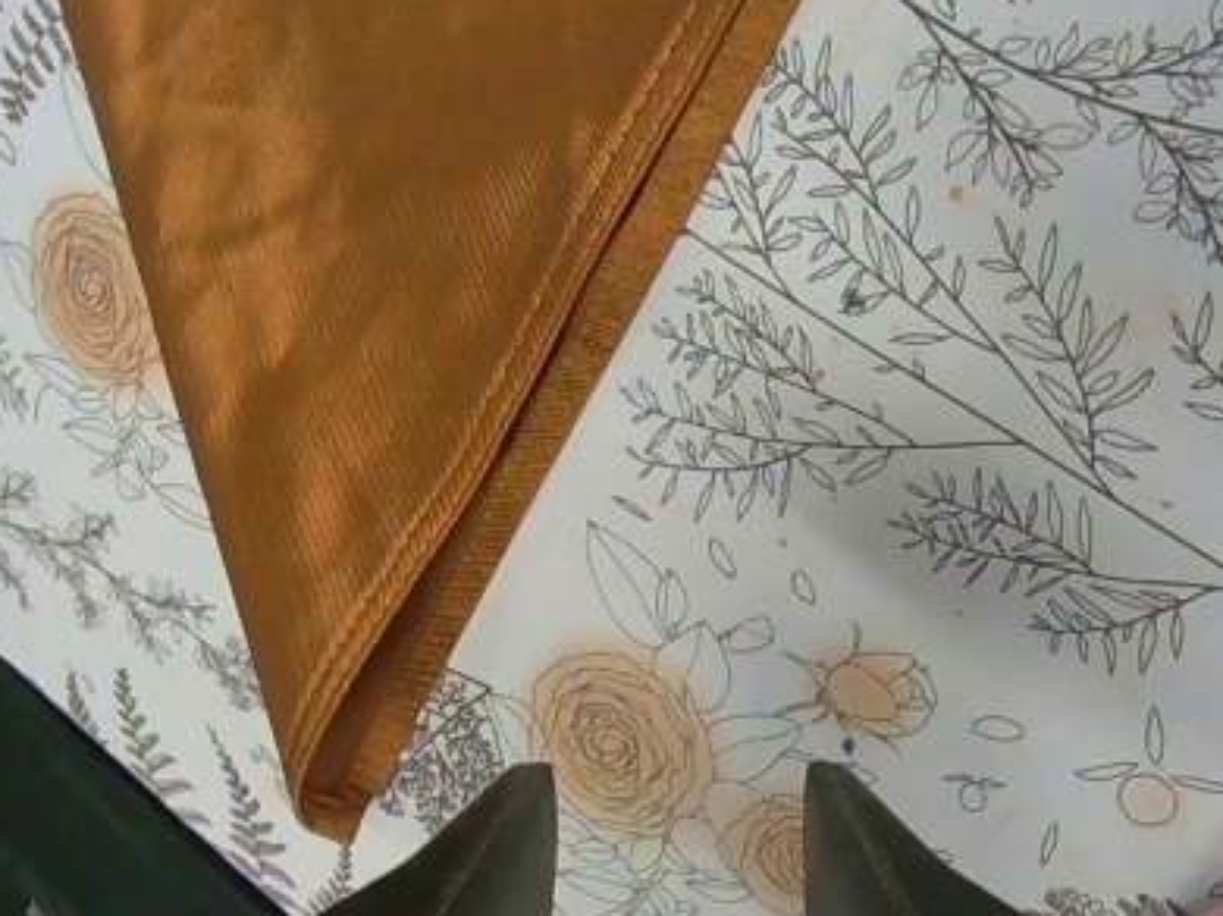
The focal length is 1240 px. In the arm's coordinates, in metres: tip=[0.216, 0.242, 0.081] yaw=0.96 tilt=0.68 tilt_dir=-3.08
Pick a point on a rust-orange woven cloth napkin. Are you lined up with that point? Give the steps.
Rust-orange woven cloth napkin: pixel (418, 108)
Spot straight below the gripper: (864, 619)
Error right in the image ≈ -0.078 m
Error up in the image ≈ 0.081 m
Image right, in the arm's axes = (cos(yaw), sin(yaw)) = (cos(0.96), sin(0.96)) = (0.574, 0.819)
Image up, in the arm's axes = (-sin(yaw), cos(yaw)) = (-0.819, 0.574)
Move = error right × image right + error up × image up = -0.078 × (0.574, 0.819) + 0.081 × (-0.819, 0.574) = (-0.111, -0.017) m
Goal = tip + move = (0.216, 0.242) + (-0.111, -0.017) = (0.105, 0.225) m
Distance to move = √((-0.111)² + (-0.017)²) = 0.112 m
Lined up (within 0.02 m)? 0.112 ≥ 0.02, so no
